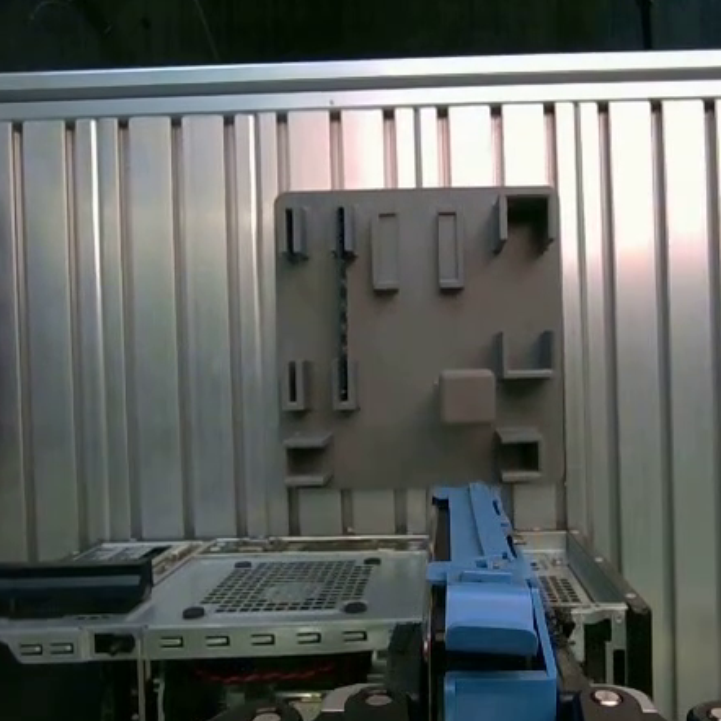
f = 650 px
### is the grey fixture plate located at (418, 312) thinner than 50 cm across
Yes.

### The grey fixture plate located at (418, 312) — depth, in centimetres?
Approximately 46.5 cm.

